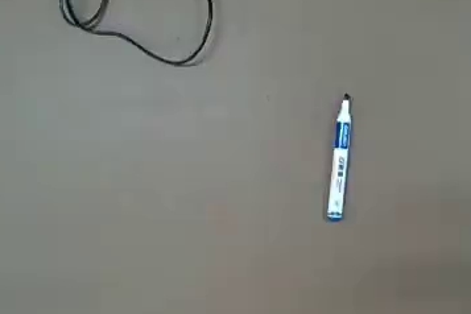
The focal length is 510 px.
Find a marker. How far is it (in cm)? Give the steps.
Position in the image: (345, 122)
Endpoints: (334, 220), (347, 95)
Size in the image = √((347 − 334)² + (220 − 95)²) = 126 px
Actual size ≈ 13.5 cm
Depth = focal length × actual size / size in the image = 510 × 13.5 / 126 = 54.6 cm
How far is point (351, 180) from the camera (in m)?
0.566
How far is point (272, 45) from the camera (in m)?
0.545
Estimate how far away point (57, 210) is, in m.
0.580
